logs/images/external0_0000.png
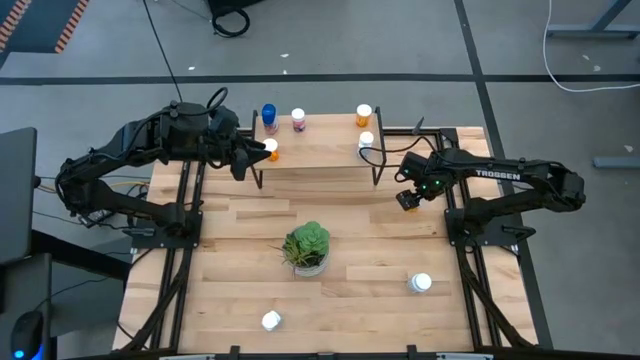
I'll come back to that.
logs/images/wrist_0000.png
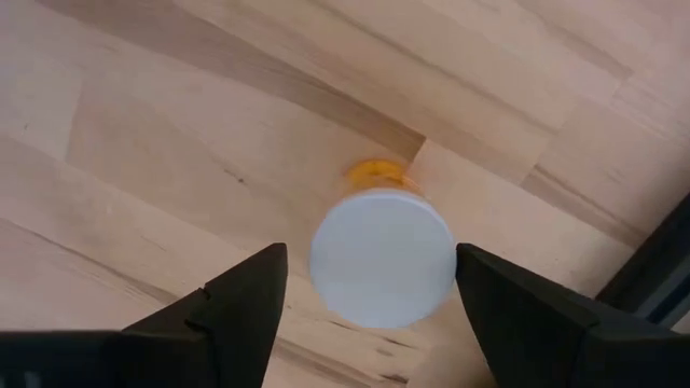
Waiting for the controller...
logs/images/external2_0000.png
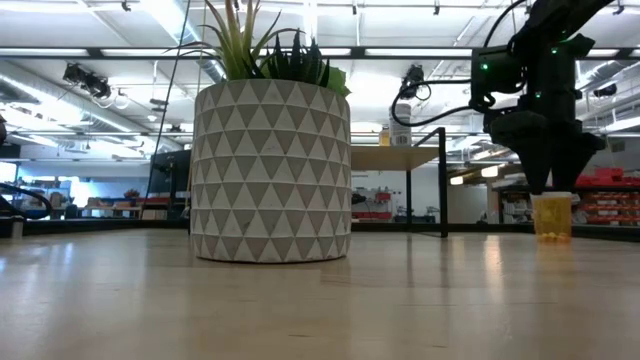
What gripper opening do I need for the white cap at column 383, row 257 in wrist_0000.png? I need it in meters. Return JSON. {"value_m": 0.042}
